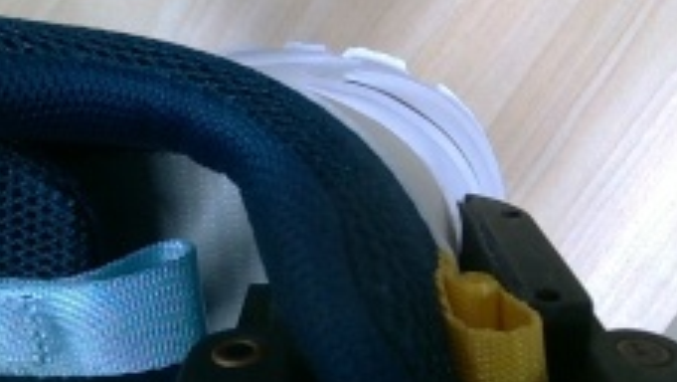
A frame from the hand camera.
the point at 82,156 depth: 3 in.
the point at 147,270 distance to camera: 3 in.
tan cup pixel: No tan cup in view.
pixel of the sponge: Can't see any sponge.
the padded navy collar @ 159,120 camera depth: 3 in.
